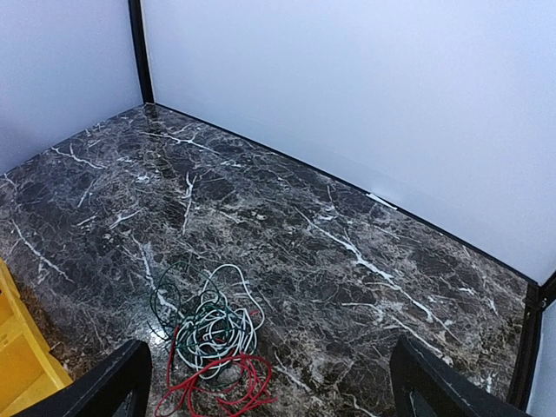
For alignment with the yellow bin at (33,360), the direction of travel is left.
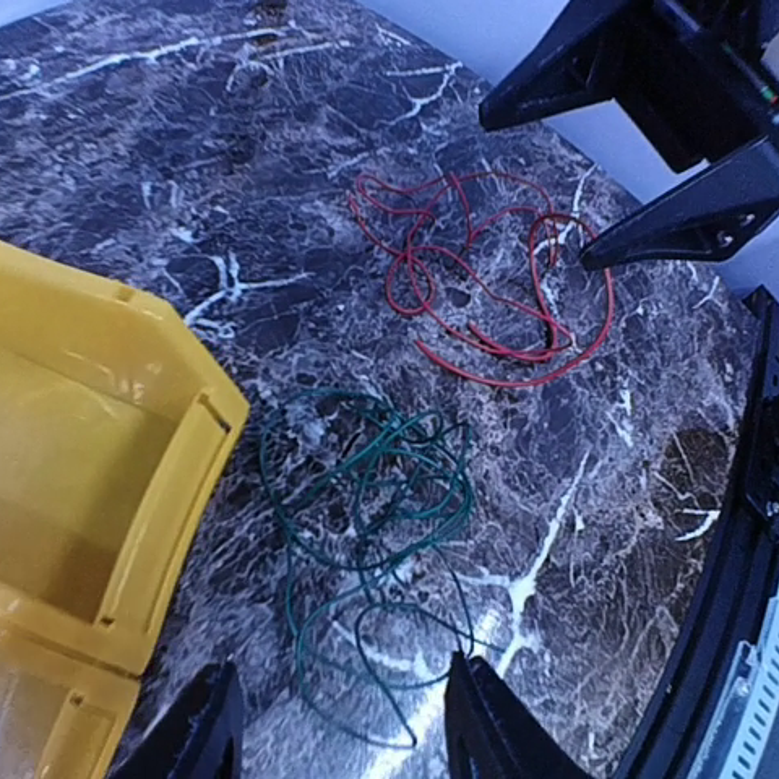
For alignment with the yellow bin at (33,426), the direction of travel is left.
